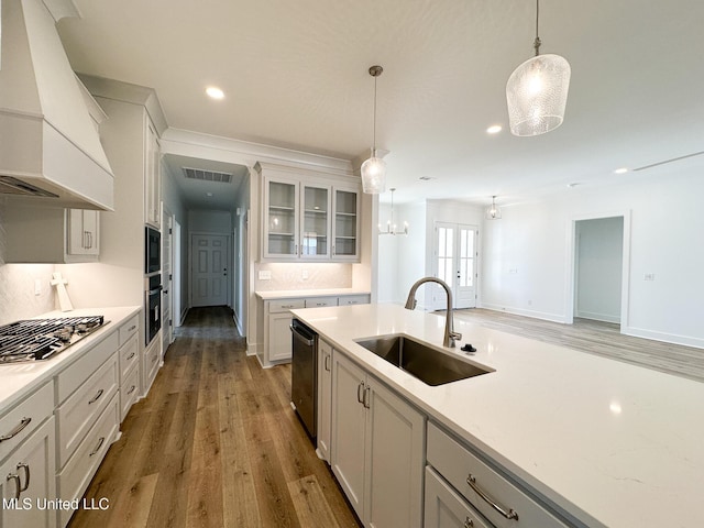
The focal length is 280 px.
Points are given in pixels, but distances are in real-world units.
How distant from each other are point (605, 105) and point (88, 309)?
4978mm

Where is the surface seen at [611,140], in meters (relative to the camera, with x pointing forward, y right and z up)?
(3.39, 3.15, 1.50)

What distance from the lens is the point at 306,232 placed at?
3877 mm

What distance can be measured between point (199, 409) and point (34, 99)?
235 cm

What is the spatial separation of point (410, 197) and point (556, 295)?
3.84m

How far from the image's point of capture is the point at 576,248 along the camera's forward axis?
22.2ft

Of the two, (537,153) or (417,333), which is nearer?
(417,333)

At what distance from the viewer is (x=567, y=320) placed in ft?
19.4

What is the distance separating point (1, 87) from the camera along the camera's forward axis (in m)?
1.17

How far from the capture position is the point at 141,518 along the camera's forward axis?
1.45 meters

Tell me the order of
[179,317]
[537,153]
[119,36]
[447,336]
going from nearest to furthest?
[447,336]
[119,36]
[537,153]
[179,317]

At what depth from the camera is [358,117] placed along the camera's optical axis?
9.55ft

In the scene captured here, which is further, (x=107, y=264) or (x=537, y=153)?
(x=537, y=153)

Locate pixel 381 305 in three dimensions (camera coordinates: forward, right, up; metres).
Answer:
(2.75, 0.29, -0.41)

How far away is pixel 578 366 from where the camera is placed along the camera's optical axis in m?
1.22

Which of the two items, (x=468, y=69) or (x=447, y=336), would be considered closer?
(x=447, y=336)

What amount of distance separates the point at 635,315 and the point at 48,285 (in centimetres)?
800

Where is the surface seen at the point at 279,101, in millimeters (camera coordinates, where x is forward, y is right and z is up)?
(2645, -683, 1538)

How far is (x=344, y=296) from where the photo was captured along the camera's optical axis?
3709 millimetres

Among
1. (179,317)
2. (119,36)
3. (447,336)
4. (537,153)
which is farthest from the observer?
(179,317)

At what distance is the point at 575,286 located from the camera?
265 inches

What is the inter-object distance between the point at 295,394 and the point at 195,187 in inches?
168

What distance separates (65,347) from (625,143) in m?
5.60
